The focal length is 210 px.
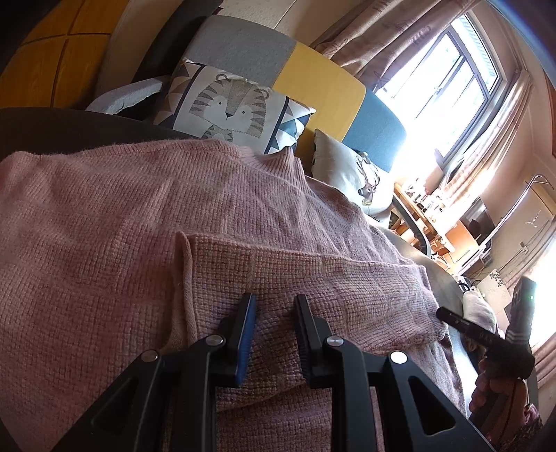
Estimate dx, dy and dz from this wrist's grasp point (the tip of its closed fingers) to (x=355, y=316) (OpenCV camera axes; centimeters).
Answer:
(6.1, 1.9, 1.4)

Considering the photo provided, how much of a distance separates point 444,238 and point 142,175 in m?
1.648

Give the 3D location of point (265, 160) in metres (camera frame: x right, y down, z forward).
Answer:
(-0.011, -0.111, 0.269)

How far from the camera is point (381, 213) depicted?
87.9 cm

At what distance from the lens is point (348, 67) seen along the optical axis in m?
0.720

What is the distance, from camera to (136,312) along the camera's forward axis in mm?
87

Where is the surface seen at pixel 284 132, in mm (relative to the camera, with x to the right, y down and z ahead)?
(37, -375, 655)

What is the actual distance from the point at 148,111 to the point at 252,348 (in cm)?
83.2

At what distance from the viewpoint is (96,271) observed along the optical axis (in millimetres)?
87

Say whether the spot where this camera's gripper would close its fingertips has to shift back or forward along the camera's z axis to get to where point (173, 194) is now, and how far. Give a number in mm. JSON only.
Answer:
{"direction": "forward", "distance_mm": 23}

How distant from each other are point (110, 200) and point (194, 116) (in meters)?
0.571

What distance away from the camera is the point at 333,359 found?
7.1 centimetres

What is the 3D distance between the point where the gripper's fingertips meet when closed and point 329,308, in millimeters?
39

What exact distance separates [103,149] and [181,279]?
161 mm

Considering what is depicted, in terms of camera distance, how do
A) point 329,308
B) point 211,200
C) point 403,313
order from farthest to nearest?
point 403,313, point 211,200, point 329,308

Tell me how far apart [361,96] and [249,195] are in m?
0.907

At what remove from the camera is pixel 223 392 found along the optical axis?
81mm

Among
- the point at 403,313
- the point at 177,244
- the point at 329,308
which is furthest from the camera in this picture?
the point at 403,313

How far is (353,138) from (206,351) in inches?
38.75

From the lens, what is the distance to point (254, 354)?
0.102m

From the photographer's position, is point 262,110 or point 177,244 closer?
point 177,244

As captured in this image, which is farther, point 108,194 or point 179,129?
point 179,129

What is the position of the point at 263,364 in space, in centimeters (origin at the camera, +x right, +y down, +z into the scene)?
(-0.5, 6.3, 9.9)

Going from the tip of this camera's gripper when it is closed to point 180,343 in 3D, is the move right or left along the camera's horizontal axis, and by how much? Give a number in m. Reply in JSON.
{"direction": "left", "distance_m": 0.042}

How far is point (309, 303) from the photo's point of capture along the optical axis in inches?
5.24

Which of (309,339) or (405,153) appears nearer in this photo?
(309,339)

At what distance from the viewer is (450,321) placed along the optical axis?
0.205m
